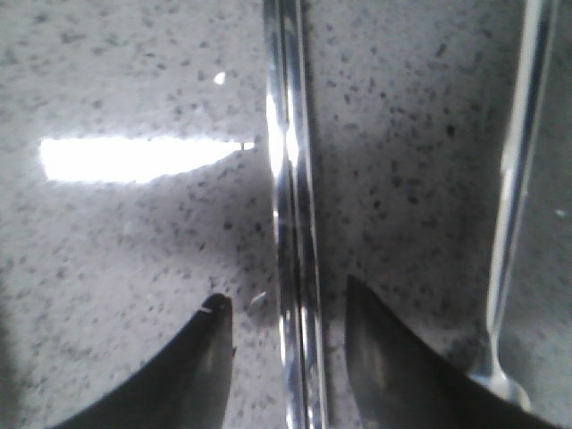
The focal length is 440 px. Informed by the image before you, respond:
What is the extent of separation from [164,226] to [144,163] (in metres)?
0.020

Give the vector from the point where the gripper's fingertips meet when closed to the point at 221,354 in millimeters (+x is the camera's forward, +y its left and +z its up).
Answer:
(-18, 17, -2)

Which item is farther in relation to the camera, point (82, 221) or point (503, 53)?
point (82, 221)

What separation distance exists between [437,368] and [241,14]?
9.2 cm

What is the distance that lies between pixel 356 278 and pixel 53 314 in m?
0.097

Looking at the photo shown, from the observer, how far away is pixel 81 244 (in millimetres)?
134

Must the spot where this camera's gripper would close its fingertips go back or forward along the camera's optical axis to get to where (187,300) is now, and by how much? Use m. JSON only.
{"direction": "forward", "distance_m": 0.023}

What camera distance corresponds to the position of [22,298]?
141 mm

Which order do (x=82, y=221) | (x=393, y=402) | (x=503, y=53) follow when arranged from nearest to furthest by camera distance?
(x=393, y=402)
(x=503, y=53)
(x=82, y=221)

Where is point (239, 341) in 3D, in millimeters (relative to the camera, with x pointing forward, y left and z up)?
(143, 14, -45)

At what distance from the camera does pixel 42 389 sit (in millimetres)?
153

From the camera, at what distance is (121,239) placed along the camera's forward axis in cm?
13.3

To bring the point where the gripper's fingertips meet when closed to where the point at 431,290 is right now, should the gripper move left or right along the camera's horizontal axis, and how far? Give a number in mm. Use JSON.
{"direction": "right", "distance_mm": 42}

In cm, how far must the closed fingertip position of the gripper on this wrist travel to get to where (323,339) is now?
2.9

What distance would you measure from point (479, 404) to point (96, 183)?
10.9cm

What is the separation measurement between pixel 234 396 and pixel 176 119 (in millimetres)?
94

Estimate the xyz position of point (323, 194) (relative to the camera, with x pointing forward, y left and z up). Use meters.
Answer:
(0.125, -0.012, 0.003)

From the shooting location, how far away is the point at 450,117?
0.383ft

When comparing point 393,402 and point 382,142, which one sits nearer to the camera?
point 393,402

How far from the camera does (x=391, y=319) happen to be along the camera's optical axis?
3.74 inches

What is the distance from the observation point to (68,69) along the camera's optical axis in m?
0.118

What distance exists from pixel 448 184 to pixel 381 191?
0.018 metres

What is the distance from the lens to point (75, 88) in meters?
0.119

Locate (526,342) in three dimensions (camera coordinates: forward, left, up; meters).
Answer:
(0.138, -0.075, -0.043)

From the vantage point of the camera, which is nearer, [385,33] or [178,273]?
[385,33]

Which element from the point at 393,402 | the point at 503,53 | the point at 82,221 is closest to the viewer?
the point at 393,402

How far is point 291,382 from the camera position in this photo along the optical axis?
0.148 m
